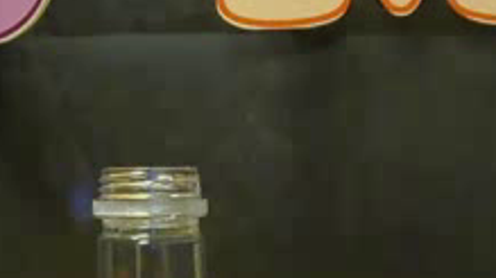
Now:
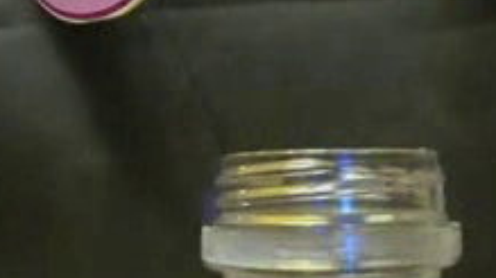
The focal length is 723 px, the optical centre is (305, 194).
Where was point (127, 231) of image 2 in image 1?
[4, 223]
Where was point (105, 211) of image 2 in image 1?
out of view
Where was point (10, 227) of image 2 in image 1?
out of view
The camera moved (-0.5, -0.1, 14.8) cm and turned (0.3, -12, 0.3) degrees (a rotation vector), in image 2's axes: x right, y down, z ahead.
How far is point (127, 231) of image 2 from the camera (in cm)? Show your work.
Match in image 1: (4, 223)
Lens distortion: too large to triangulate
Estimated depth ~ 62.1 cm
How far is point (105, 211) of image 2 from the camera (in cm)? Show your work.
Match in image 1: out of view, so can't triangulate
Estimated depth ~ 62.3 cm
